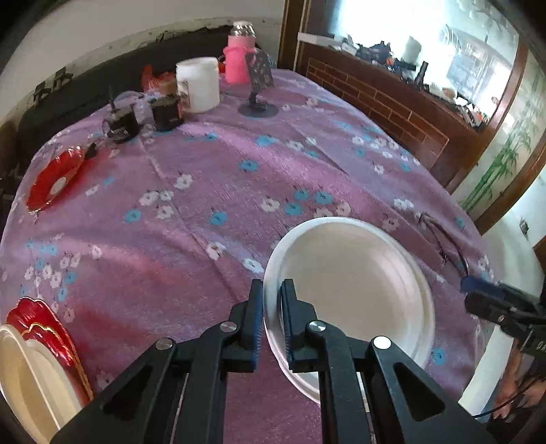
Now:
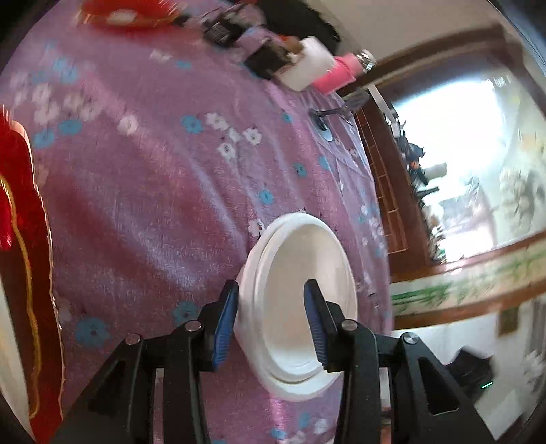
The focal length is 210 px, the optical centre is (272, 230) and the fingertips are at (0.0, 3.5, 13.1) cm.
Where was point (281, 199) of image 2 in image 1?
[235, 208]
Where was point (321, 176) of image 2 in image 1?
[270, 153]
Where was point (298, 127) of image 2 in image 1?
[225, 134]
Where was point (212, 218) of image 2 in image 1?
[174, 270]
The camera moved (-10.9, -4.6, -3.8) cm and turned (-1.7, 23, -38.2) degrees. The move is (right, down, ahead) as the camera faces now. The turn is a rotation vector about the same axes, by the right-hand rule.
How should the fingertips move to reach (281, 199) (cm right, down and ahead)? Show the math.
Same point in image 1: (235, 208)
Lens distortion: small
Corrected for the turn = (235, 208) rotated by (1.7, -23, 38.2) degrees = (172, 147)
Disparity in x = 172 - 281 = -109 px
Pixels from centre = 172 - 272 = -100 px
Depth = (focal length × move right - pixels from centre × move ahead) / disparity = (210 × (-10.9) - (-100) × (-3.8)) / (-109) = (-2289 - 380) / (-109) = -2669 / (-109) = 24.5 cm
Right of the camera = (x - centre x) × depth / focal length = (281 - 272) × 24.5 / 210 = 1.1 cm
Down from the camera = (y - centre y) × depth / focal length = (199 - 230) × 24.5 / 210 = -3.6 cm
Offset = (right, down, depth) - fingertips = (1.1, -3.6, 24.5) - (0.0, 3.5, 13.1) = (1.1, -7.1, 11.4) cm
Is that point where the fingertips would close? no
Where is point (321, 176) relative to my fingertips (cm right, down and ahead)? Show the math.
Same point in image 1: (270, 153)
Lens distortion: small
Corrected for the turn = (270, 153) rotated by (1.7, -23, 38.2) degrees = (242, 131)
Disparity in x = 242 - 321 = -79 px
Pixels from centre = 242 - 272 = -30 px
Depth = (focal length × move right - pixels from centre × move ahead) / disparity = (210 × (-10.9) - (-30) × (-3.8)) / (-79) = (-2289 - 114) / (-79) = -2403 / (-79) = 30.4 cm
Right of the camera ≈ 7.4 cm
Down from the camera ≈ -8.2 cm
Offset = (right, down, depth) - fingertips = (7.4, -8.2, 30.4) - (0.0, 3.5, 13.1) = (7.4, -11.7, 17.3) cm
Is that point where the fingertips would close? no
